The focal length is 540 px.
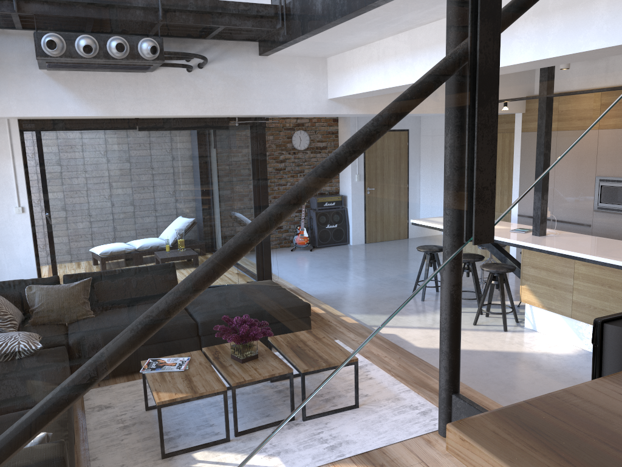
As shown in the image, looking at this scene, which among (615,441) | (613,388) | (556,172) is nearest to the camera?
(615,441)

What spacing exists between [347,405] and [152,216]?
11.1ft

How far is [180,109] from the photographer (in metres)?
0.43

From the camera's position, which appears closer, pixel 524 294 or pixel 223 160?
pixel 223 160

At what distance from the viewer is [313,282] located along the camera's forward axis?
0.50 m

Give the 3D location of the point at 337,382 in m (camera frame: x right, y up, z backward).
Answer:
(0.19, -1.03, -3.96)

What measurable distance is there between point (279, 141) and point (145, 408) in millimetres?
253

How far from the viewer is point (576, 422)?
1.69 ft

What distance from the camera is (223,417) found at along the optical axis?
0.48m

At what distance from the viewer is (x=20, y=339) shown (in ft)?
1.33

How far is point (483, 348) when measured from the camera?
5044 millimetres

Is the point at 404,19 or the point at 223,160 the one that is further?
the point at 404,19

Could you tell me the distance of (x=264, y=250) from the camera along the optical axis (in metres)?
0.48

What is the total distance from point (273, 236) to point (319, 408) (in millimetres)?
3293

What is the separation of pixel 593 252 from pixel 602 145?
222 cm

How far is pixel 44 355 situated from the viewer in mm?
413

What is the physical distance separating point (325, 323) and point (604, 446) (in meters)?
0.27

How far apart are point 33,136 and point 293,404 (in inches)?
12.6

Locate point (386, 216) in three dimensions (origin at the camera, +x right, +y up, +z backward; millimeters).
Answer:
(73, 24, -524)

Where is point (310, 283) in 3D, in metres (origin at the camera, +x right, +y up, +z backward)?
(0.00, -0.04, -0.50)

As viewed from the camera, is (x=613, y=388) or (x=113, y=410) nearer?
(x=113, y=410)

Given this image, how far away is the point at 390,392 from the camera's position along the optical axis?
3779mm

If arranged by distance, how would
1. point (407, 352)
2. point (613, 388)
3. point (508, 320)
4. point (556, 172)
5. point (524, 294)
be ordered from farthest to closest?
point (556, 172)
point (508, 320)
point (524, 294)
point (407, 352)
point (613, 388)
